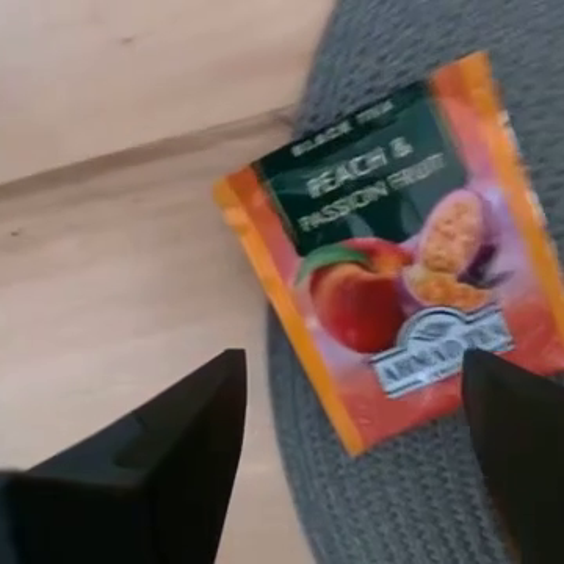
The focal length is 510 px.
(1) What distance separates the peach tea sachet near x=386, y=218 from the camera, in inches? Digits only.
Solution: 4.5
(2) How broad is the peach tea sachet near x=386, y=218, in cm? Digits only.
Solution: 6.5
